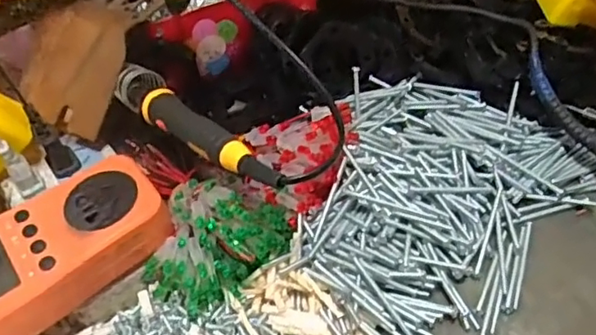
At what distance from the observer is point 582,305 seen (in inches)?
12.78

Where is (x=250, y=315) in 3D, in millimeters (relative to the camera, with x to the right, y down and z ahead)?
(-28, 86, 328)

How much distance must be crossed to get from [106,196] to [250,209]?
8.3cm

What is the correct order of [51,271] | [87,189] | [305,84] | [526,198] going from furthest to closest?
[305,84], [526,198], [87,189], [51,271]

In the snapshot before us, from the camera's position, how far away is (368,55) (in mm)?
437

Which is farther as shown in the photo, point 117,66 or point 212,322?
point 117,66

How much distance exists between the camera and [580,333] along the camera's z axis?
1.029 feet

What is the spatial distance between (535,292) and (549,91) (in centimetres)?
13.8

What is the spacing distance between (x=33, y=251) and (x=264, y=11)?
0.24 meters

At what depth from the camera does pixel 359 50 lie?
0.44m

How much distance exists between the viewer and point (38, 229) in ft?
1.05

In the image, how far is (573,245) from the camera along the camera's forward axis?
1.145 feet

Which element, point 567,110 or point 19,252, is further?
point 567,110

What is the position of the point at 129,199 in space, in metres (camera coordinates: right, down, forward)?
(-0.096, 0.019, 0.325)

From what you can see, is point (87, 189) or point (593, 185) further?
point (593, 185)

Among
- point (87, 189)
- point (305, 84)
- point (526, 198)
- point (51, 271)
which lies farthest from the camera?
point (305, 84)

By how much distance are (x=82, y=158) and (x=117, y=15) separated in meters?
0.10

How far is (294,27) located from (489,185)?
7.44 inches

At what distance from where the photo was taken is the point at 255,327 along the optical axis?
0.33m

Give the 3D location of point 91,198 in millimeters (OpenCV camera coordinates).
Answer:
(-119, 18, 329)

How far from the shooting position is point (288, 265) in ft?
1.12

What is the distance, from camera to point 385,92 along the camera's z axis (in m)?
0.43

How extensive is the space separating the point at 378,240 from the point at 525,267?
0.09 m
